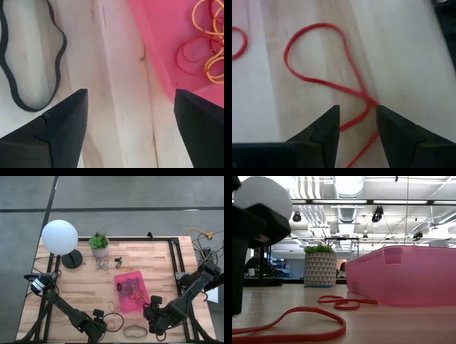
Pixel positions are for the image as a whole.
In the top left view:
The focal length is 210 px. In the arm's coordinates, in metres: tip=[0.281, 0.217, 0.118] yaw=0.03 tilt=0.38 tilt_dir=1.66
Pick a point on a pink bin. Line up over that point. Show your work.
Pink bin: pixel (168, 26)
Spot straight below the gripper: (127, 83)
Error right in the image ≈ 0.047 m
Error up in the image ≈ 0.066 m
Image right, in the arm's axes = (cos(yaw), sin(yaw)) = (cos(0.03), sin(0.03)) = (1.000, 0.030)
Image up, in the arm's axes = (-sin(yaw), cos(yaw)) = (-0.030, 1.000)
Move = error right · image right + error up · image up = 0.047 · (1.000, 0.030) + 0.066 · (-0.030, 1.000) = (0.045, 0.067) m
Target = tip + move = (0.281, 0.217) + (0.045, 0.067) = (0.326, 0.284) m
Distance to move = √(0.045² + 0.067²) = 0.081 m
Lined up to begin with (within 0.02 m)? 0.081 ≥ 0.02, so no
